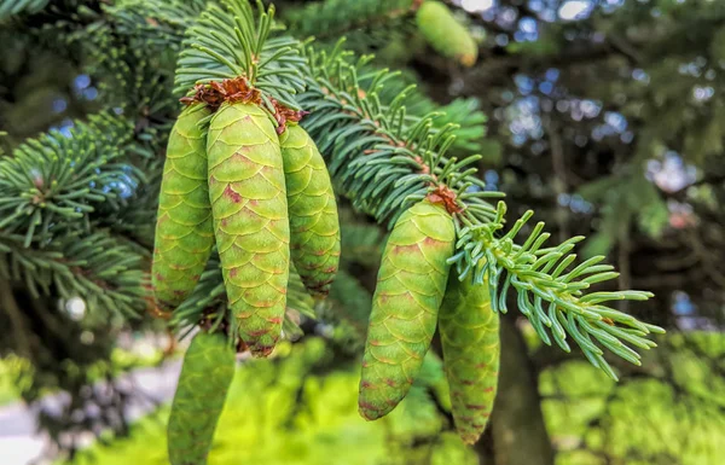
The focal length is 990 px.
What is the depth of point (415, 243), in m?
0.247
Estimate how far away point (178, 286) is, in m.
0.252
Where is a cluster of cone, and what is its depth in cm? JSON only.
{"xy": [244, 209], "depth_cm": 23.1}
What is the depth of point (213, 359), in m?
0.292
